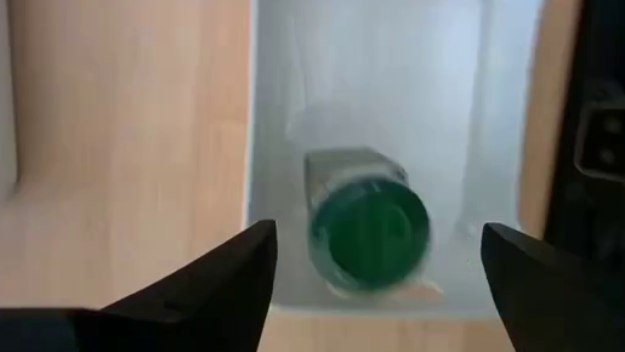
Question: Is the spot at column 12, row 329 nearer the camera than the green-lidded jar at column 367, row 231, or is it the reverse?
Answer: The spot at column 12, row 329.

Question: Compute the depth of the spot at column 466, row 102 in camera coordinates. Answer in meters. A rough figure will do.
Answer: 0.25 meters.

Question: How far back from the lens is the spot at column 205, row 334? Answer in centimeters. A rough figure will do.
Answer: 6 centimeters.

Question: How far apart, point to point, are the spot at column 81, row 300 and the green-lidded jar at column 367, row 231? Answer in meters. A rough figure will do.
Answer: 0.21 meters.

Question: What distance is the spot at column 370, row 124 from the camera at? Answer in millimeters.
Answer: 245 millimeters.

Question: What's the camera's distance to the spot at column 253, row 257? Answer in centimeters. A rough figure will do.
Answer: 8 centimeters.

